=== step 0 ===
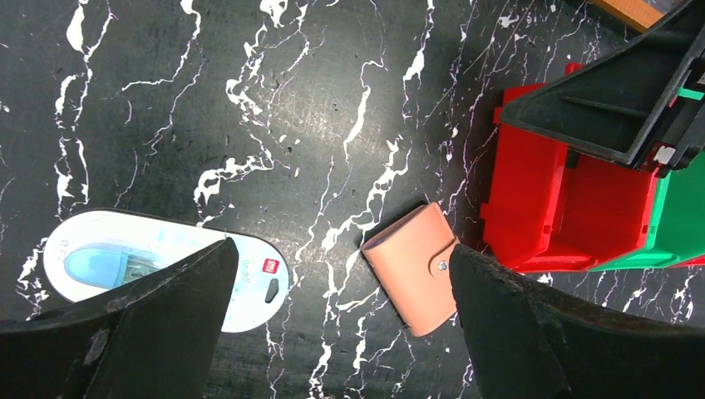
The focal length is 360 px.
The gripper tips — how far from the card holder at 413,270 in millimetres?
178
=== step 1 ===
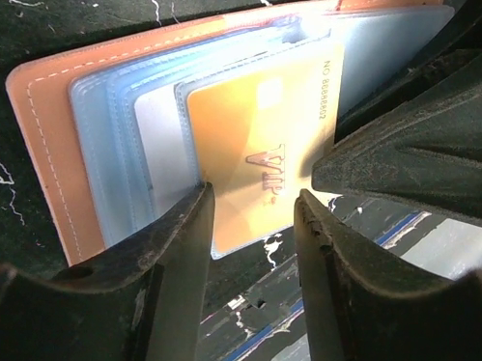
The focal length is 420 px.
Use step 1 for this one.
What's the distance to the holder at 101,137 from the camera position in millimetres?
111
